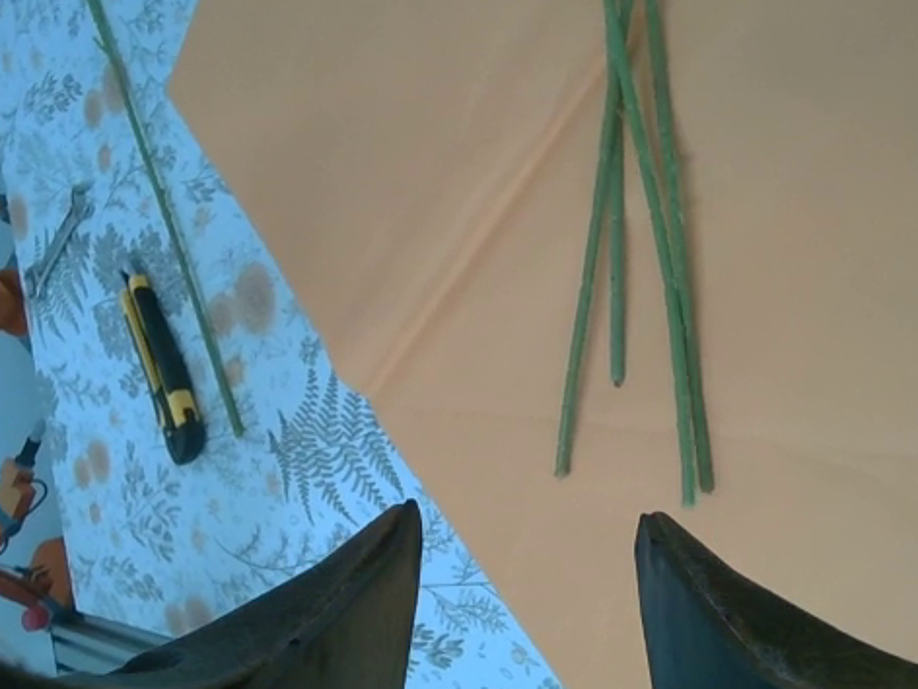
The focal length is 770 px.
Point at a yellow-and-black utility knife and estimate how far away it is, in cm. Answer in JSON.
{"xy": [177, 415], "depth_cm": 53.7}
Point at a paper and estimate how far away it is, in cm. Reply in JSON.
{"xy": [917, 146], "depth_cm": 25.6}
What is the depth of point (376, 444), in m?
0.441
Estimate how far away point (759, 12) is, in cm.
28.0
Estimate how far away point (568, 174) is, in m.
0.337
